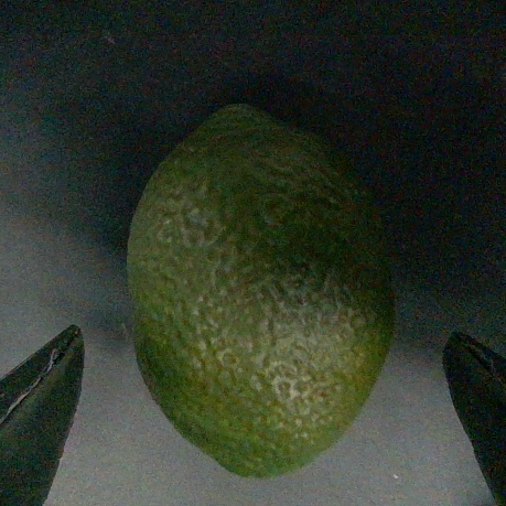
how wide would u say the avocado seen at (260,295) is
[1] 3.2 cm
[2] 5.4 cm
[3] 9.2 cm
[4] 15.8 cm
2
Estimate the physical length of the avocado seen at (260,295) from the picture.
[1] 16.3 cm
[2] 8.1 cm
2
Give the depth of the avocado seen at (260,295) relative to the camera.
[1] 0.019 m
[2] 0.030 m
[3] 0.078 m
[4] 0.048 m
3
